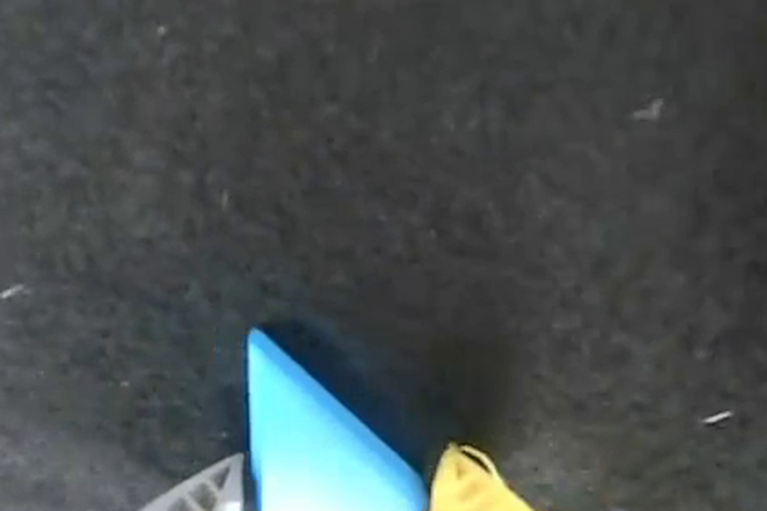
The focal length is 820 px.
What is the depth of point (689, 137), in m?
0.092
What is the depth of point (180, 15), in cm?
8.8
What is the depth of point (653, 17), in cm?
8.7
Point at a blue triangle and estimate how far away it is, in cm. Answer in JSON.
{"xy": [338, 495], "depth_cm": 10.5}
